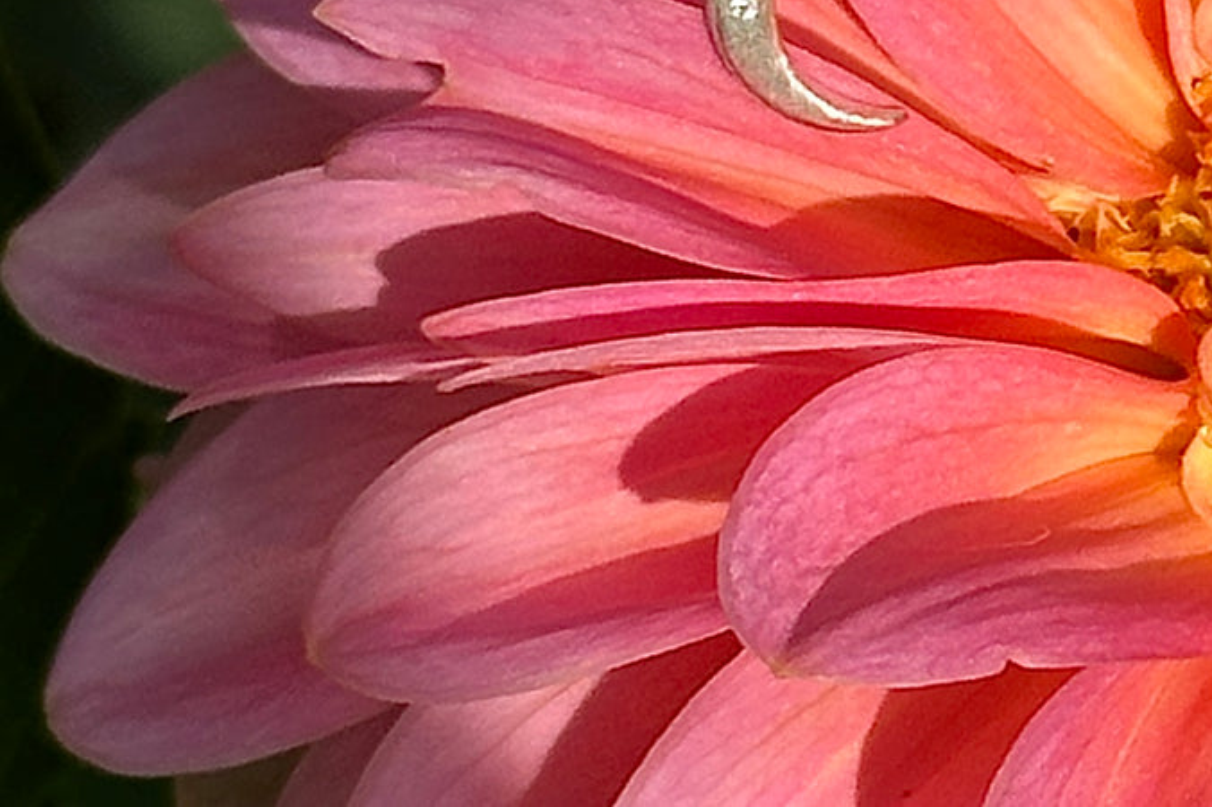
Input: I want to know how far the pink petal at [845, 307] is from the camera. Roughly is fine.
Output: It's roughly 190 millimeters from the lens.
